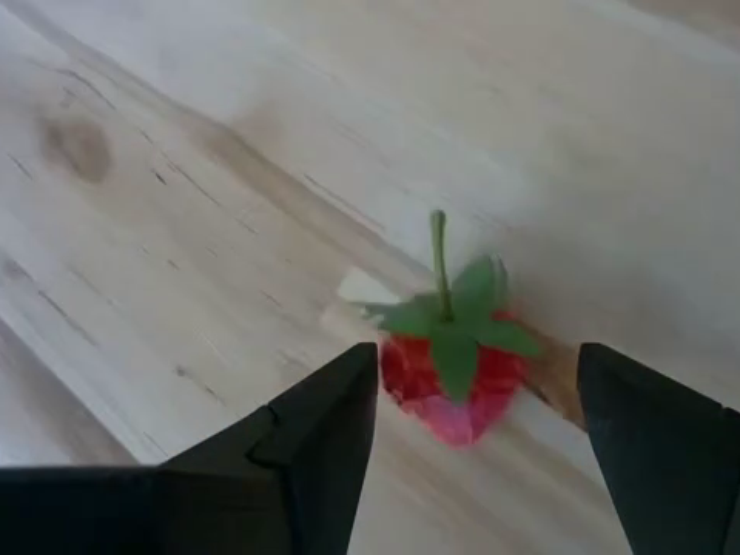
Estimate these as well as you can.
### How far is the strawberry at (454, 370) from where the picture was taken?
11.6 centimetres

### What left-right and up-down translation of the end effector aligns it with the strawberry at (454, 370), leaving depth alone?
0.8 centimetres left, then 0.3 centimetres down

